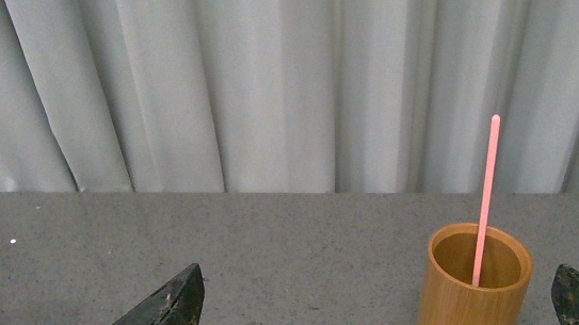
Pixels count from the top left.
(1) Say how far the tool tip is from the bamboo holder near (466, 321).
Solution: About 25.8 cm.
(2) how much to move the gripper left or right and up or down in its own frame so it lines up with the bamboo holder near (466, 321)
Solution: Right by 9.2 cm, down by 18.7 cm.
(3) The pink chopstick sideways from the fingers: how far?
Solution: Right by 12.8 cm.
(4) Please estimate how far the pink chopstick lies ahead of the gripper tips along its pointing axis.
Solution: About 26.3 cm.
